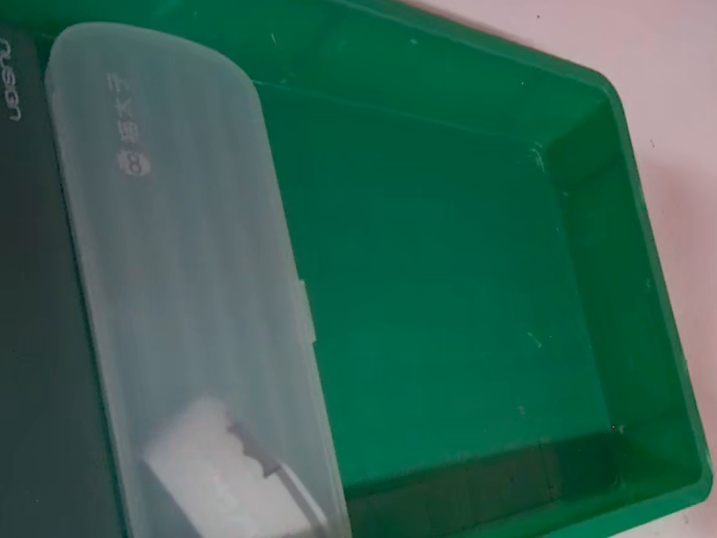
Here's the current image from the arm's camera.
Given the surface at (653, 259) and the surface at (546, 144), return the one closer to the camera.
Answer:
the surface at (653, 259)
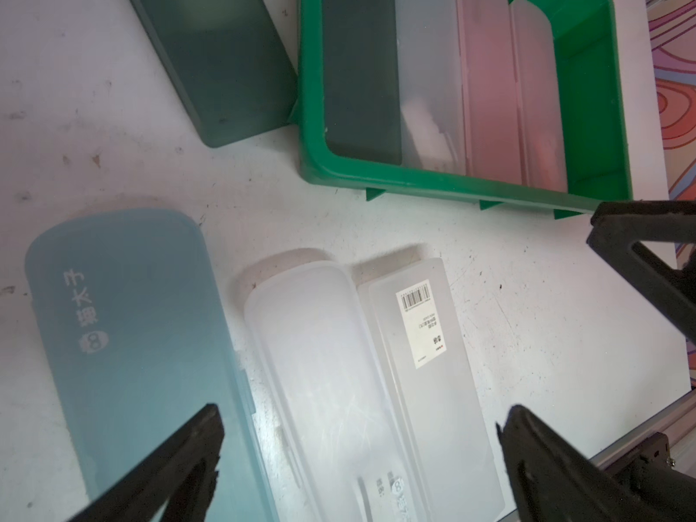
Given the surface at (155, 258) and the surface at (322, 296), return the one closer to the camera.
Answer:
the surface at (155, 258)
